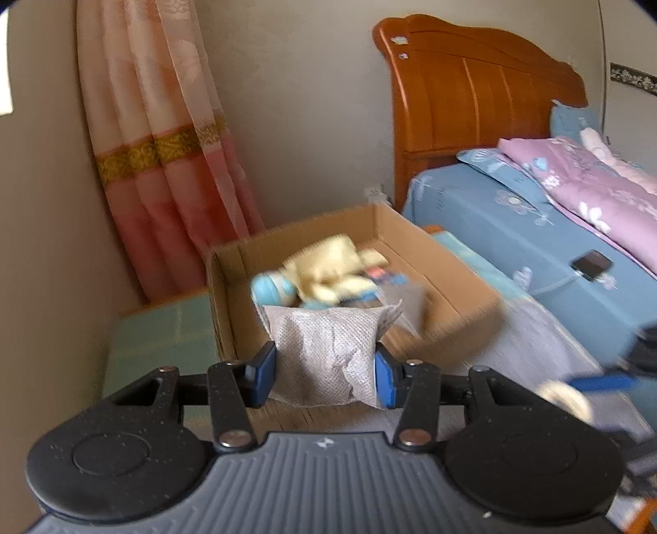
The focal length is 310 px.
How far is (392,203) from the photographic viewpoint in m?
1.308

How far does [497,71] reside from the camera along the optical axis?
0.983 m

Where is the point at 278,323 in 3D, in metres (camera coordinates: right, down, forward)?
(-0.023, 0.023, 0.147)

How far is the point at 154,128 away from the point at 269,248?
0.379m

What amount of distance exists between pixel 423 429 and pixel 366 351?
7.1cm

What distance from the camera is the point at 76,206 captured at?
38.1cm

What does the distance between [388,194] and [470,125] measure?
0.472 meters

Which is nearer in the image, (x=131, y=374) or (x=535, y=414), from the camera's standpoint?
(x=535, y=414)

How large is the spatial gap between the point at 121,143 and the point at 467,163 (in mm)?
1139

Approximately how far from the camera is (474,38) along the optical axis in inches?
35.56

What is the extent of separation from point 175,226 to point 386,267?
1.506 feet

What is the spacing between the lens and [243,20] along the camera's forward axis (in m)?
0.712

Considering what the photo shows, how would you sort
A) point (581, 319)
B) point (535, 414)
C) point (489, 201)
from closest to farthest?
1. point (535, 414)
2. point (581, 319)
3. point (489, 201)

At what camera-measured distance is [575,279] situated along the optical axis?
519mm

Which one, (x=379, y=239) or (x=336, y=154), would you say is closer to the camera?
(x=379, y=239)

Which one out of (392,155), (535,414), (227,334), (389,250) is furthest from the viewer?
(392,155)

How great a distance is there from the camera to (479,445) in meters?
0.052

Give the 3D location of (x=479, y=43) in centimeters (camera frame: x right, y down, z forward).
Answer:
(67.6, -101.9, 91.7)

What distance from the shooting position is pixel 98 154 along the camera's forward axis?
0.457 metres

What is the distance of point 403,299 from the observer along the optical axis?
295 mm

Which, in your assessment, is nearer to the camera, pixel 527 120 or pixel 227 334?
pixel 227 334

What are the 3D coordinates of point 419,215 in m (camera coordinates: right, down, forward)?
(0.341, -0.221, 1.056)

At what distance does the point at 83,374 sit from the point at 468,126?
1357mm
